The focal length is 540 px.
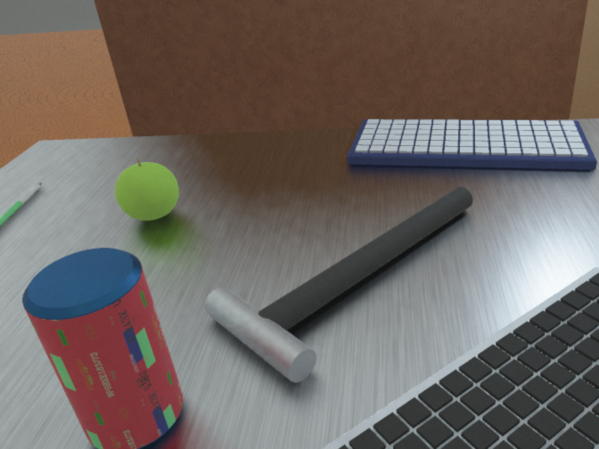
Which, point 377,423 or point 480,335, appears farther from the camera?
point 480,335

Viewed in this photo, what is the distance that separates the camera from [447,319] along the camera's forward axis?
432 millimetres

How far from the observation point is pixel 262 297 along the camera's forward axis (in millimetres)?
485

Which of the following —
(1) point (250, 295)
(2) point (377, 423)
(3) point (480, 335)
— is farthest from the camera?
(1) point (250, 295)

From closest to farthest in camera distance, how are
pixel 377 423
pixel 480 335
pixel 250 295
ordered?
pixel 377 423, pixel 480 335, pixel 250 295

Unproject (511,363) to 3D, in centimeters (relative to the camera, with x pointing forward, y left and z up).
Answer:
(36.2, -14.6, -9.6)

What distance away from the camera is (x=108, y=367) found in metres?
0.321

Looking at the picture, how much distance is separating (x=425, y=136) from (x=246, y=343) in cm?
41.7

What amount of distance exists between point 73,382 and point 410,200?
397mm

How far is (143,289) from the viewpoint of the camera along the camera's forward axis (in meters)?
0.330

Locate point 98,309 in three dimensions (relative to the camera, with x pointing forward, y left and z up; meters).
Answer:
(0.302, 0.109, -0.046)

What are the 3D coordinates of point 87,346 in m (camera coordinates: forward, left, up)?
(0.310, 0.118, -0.068)

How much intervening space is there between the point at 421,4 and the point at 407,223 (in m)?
0.650

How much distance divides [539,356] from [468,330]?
64mm

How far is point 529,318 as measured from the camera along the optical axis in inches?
15.82

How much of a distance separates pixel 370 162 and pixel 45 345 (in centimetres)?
46.5

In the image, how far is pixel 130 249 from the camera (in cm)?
57.9

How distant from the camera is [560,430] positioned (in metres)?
0.316

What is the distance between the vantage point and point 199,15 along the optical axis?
107.3cm

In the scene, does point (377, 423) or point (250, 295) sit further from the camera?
point (250, 295)

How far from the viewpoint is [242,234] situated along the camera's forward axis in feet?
1.904

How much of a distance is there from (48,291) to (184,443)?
0.438ft
